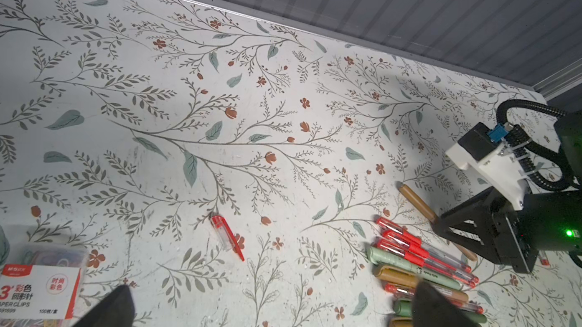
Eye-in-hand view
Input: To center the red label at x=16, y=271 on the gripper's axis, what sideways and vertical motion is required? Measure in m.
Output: left: 0.183 / down: 0.083
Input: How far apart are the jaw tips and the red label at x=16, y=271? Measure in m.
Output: 0.216
